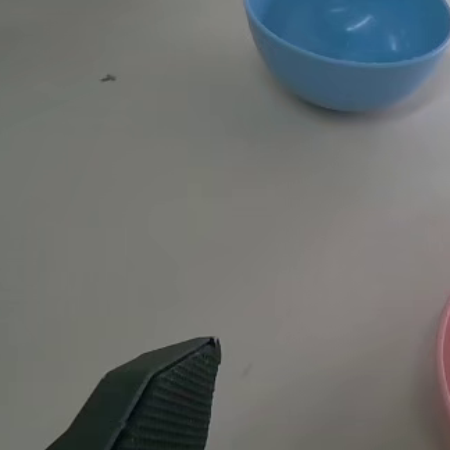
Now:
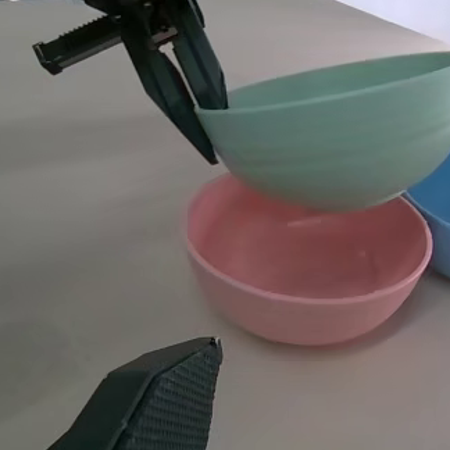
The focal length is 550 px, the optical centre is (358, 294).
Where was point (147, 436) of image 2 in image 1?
on the gripper
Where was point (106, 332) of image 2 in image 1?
out of view
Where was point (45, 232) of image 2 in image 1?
out of view
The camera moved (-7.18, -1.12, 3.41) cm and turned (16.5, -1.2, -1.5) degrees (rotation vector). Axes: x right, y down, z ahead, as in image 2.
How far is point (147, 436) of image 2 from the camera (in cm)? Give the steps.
Same point in image 1: it moves with the camera, so can't triangulate
Depth by eye ≈ 7.0 cm
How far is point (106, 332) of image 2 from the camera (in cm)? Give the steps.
Same point in image 1: out of view, so can't triangulate
Depth by eye ≈ 26.6 cm
